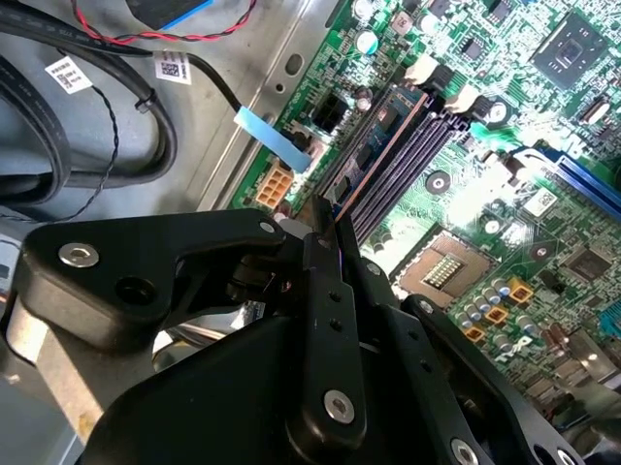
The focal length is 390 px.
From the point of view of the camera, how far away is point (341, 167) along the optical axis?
174 mm

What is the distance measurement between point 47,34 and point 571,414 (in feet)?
1.064

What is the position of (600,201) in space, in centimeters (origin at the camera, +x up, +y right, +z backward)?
(1.4, 13.9, -18.2)

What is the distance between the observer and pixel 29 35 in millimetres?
134

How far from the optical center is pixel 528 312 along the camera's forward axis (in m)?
0.229

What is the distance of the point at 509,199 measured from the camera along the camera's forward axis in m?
0.190

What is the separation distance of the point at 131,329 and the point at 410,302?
0.080m

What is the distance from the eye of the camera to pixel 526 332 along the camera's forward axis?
23.6cm

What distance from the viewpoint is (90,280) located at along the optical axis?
0.065 metres

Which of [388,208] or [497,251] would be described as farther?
[497,251]

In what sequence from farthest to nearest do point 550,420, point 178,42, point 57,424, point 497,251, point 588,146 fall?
1. point 550,420
2. point 497,251
3. point 588,146
4. point 178,42
5. point 57,424

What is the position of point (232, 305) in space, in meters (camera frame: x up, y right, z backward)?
(-0.020, -0.021, -0.105)

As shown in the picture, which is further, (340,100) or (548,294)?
(548,294)

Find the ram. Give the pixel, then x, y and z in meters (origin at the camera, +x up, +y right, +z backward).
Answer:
[383,135], at (0.041, 0.032, -0.163)

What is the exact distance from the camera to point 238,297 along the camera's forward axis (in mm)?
106

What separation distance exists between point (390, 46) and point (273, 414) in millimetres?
144

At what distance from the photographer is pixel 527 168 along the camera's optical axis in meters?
0.177

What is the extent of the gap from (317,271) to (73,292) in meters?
0.058
